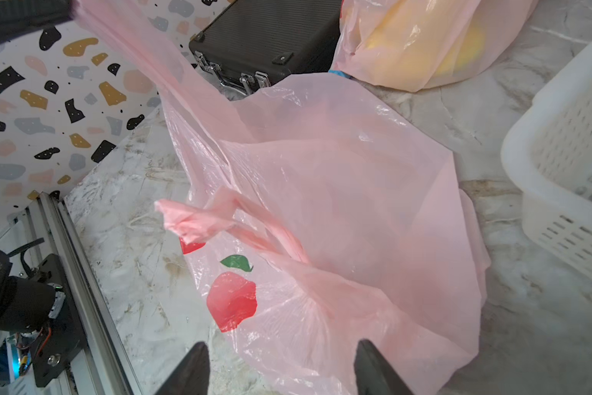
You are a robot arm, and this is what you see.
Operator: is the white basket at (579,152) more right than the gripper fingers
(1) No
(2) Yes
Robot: 2
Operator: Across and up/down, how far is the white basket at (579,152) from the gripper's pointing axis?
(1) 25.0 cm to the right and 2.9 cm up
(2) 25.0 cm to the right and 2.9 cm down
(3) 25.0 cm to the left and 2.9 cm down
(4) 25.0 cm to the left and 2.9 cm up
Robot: 1
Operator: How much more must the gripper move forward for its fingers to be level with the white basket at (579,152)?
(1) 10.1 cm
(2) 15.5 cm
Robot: 2
